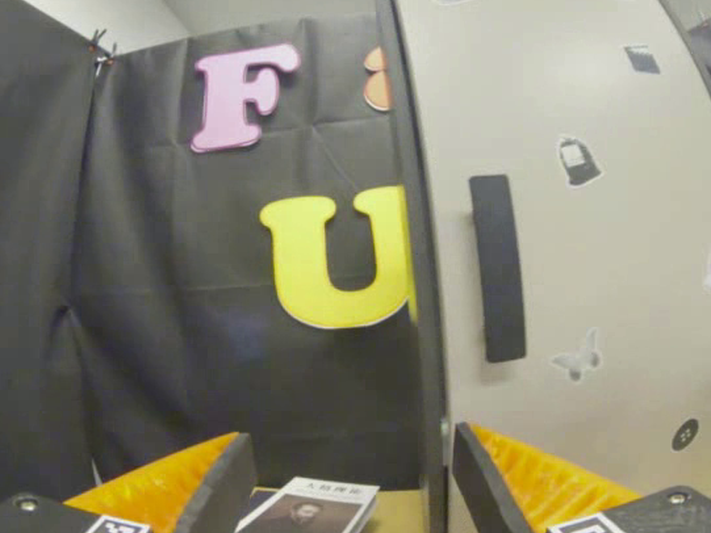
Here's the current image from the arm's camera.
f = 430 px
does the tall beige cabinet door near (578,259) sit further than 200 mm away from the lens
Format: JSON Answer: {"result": true}
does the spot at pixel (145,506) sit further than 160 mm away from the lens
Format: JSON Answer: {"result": false}
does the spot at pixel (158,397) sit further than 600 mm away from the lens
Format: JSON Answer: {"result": true}
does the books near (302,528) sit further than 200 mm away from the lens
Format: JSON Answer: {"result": true}
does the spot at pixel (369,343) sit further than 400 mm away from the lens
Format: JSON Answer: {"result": true}
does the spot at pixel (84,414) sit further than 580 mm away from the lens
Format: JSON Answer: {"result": true}
